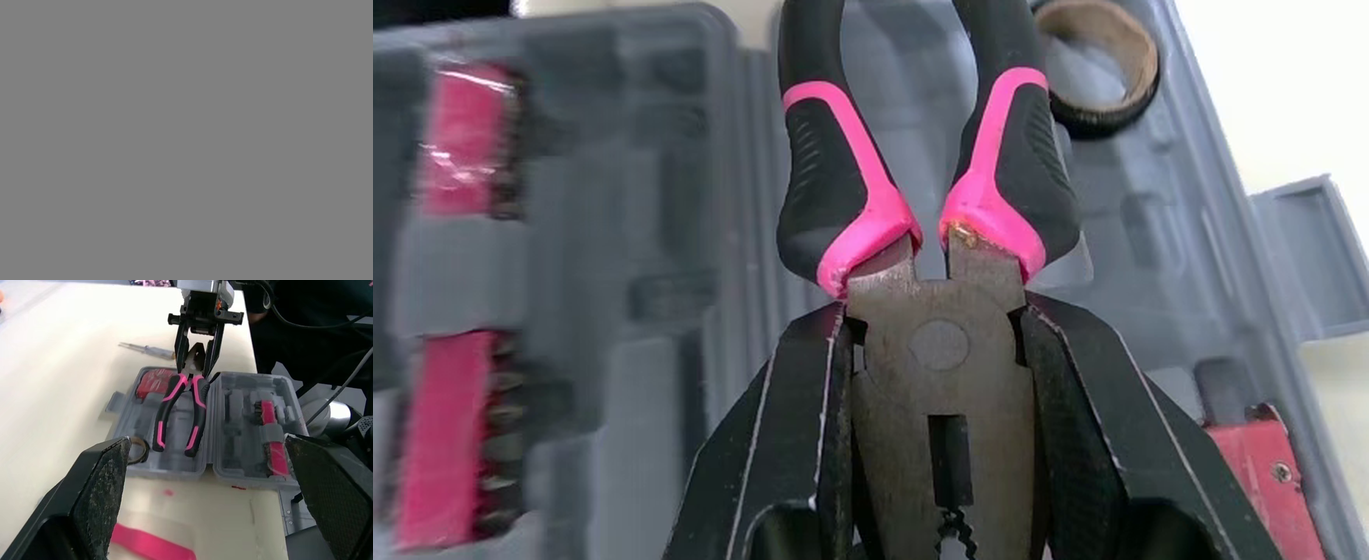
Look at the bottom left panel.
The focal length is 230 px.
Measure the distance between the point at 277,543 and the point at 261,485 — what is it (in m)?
0.055

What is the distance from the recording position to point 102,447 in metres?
0.078

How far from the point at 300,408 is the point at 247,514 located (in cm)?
16.9

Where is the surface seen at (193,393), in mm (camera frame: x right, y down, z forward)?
(7, -31, 256)

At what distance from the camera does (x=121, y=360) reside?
1.417 feet

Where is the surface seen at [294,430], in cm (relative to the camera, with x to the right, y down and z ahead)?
(13.9, 1.2, 29.7)

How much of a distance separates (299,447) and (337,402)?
39.9 cm

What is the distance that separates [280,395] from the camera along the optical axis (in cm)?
35.4

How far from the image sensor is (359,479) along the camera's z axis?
0.062 m

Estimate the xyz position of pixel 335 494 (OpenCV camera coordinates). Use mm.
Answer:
(45, 22, 69)

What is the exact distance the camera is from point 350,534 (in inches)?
2.50

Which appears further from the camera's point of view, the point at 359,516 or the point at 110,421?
the point at 110,421

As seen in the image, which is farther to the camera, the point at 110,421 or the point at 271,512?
the point at 110,421

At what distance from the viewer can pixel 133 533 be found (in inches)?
8.46

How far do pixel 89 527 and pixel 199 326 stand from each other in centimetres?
26.2

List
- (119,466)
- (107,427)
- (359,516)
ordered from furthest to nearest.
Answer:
(107,427)
(119,466)
(359,516)

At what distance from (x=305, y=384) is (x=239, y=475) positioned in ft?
2.791

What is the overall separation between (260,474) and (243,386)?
0.527ft

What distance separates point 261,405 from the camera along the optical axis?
1.081 ft

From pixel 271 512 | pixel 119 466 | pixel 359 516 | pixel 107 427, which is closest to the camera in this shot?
pixel 359 516

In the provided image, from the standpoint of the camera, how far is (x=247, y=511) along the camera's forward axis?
9.38 inches

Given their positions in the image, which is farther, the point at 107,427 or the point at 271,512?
the point at 107,427

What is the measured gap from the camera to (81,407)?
34.1cm
